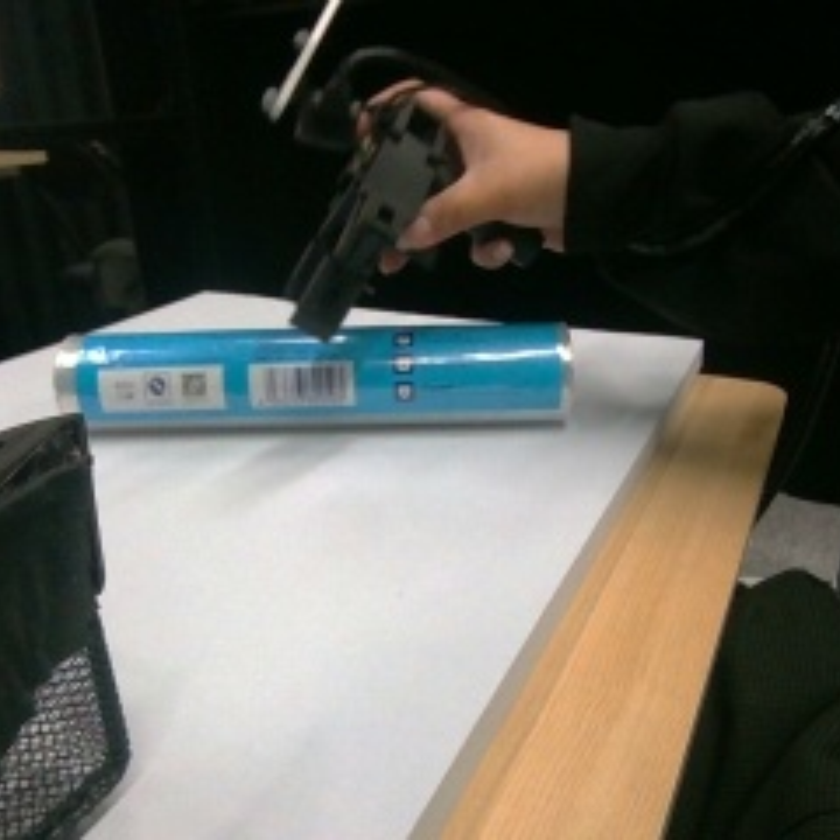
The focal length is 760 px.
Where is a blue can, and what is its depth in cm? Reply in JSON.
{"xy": [439, 372], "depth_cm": 43.5}
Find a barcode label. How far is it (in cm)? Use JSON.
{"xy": [288, 386], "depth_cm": 44.2}
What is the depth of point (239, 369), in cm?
44.2
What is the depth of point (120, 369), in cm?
44.6
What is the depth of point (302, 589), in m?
0.315
